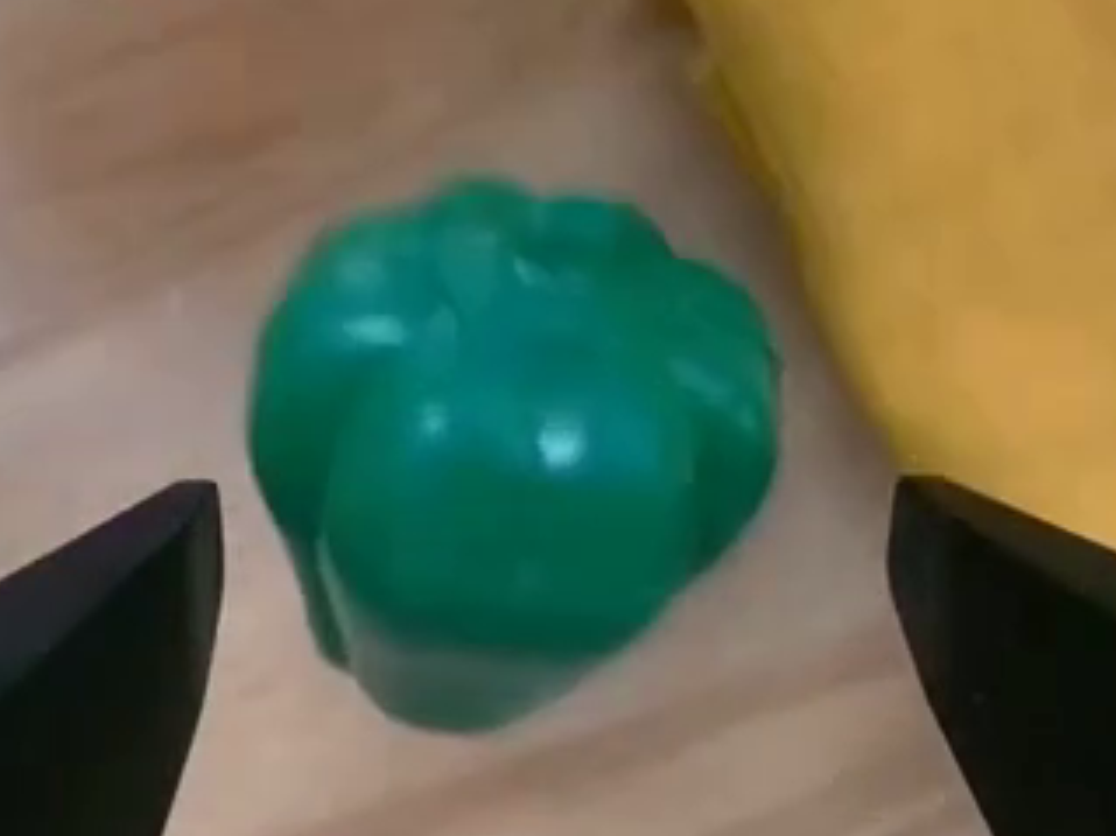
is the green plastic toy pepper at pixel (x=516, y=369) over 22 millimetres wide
Yes
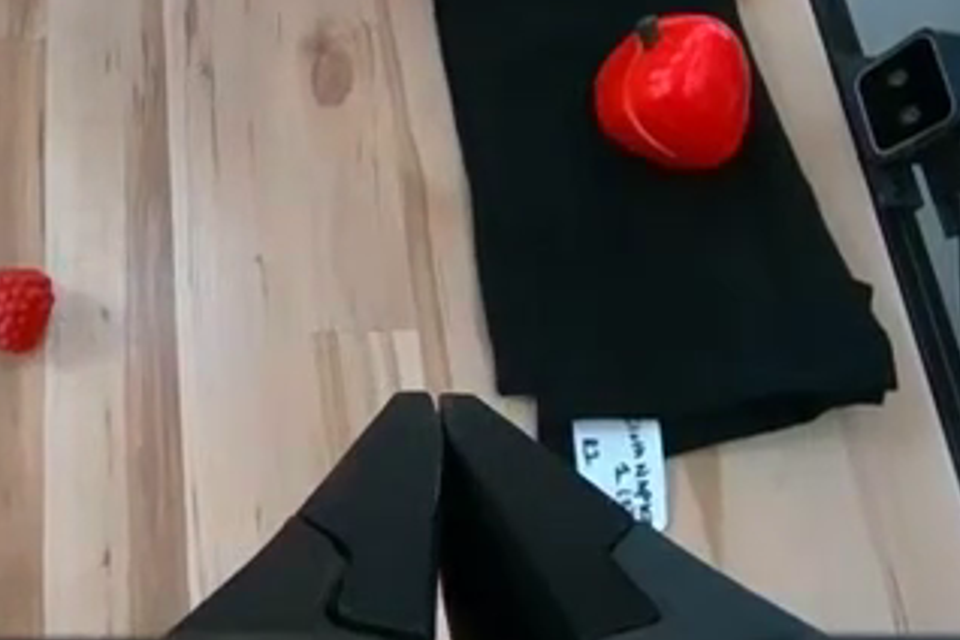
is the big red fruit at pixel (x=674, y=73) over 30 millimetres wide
Yes
